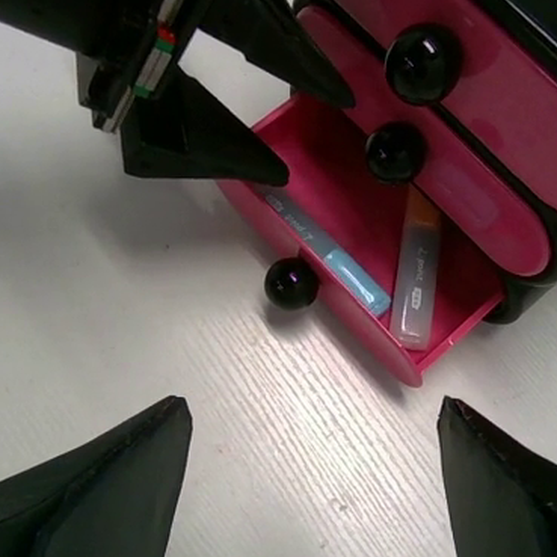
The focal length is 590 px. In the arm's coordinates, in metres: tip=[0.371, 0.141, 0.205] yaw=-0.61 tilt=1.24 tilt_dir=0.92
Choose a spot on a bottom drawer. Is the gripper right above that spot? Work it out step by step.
Bottom drawer: pixel (360, 210)
Where the gripper would land: (289, 492)
Error right in the picture ≈ 0.036 m
Error up in the picture ≈ 0.169 m
Picture right, in the arm's axes = (cos(yaw), sin(yaw)) = (cos(-0.61), sin(-0.61)) = (0.820, -0.573)
Picture up, in the arm's axes = (-sin(yaw), cos(yaw)) = (0.573, 0.820)
Move = error right × picture right + error up × picture up = 0.036 × (0.820, -0.573) + 0.169 × (0.573, 0.820) = (0.126, 0.118) m
Goal = tip + move = (0.371, 0.141) + (0.126, 0.118) = (0.497, 0.259) m
Length of the move = √(0.126² + 0.118²) = 0.173 m
Lined up (within 0.02 m)? 0.173 ≥ 0.02, so no
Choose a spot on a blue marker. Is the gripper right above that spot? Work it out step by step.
Blue marker: pixel (343, 266)
Where the gripper would land: (289, 492)
Error right in the picture ≈ 0.025 m
Error up in the picture ≈ 0.123 m
Picture right, in the arm's axes = (cos(yaw), sin(yaw)) = (cos(-0.61), sin(-0.61)) = (0.820, -0.573)
Picture up, in the arm's axes = (-sin(yaw), cos(yaw)) = (0.573, 0.820)
Move = error right × picture right + error up × picture up = 0.025 × (0.820, -0.573) + 0.123 × (0.573, 0.820) = (0.091, 0.087) m
Goal = tip + move = (0.371, 0.141) + (0.091, 0.087) = (0.462, 0.228) m
Length of the move = √(0.091² + 0.087²) = 0.126 m
Lined up (within 0.02 m)? 0.126 ≥ 0.02, so no
